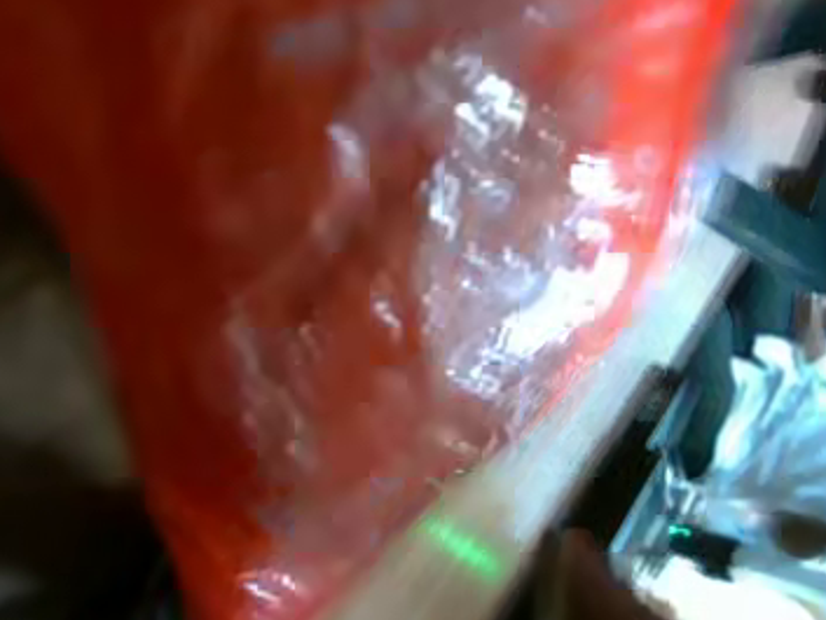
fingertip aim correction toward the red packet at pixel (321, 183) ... left 3 mm / up 53 mm
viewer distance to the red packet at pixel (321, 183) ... 64 mm
